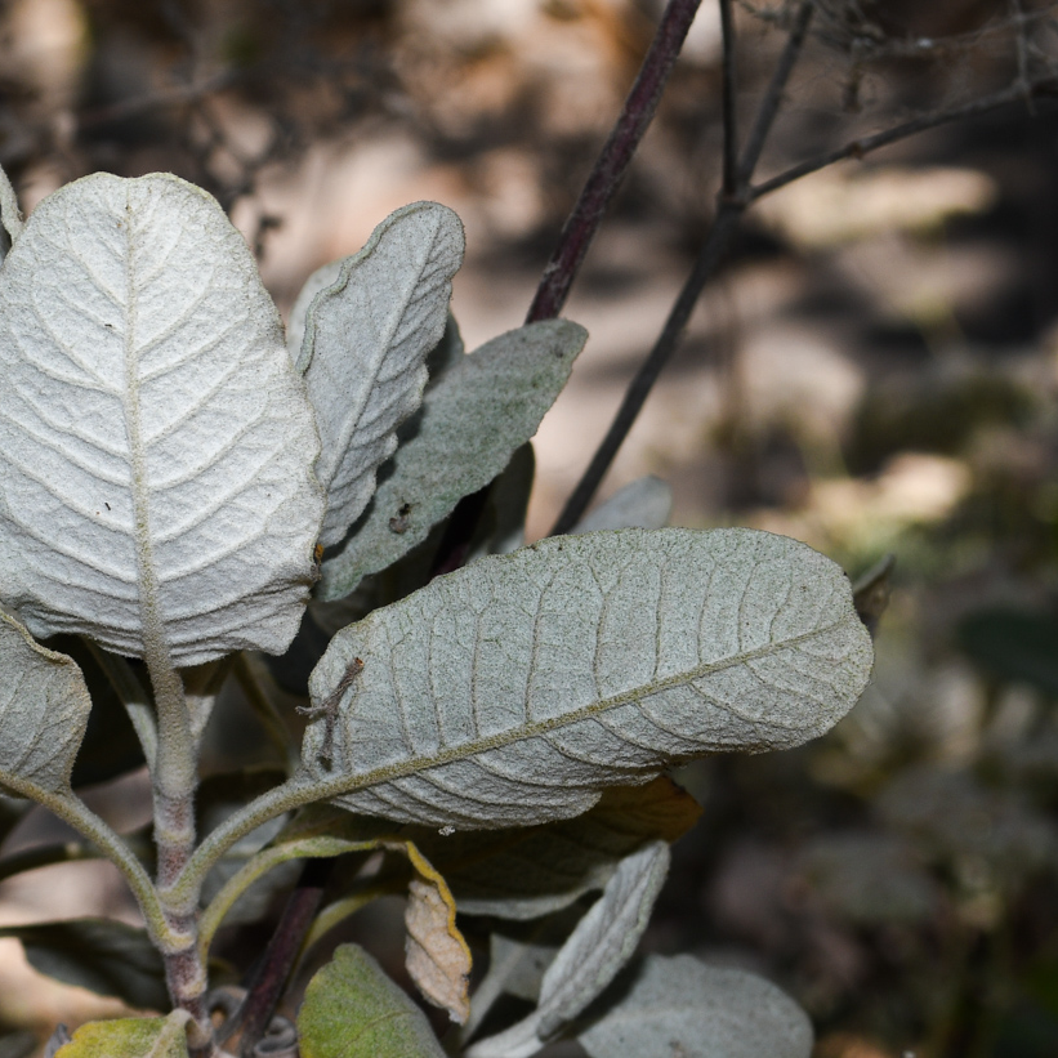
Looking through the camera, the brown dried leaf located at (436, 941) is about 216 mm away.
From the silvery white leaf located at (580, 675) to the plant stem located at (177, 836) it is 56 mm.
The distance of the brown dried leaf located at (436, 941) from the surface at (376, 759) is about 25 mm.
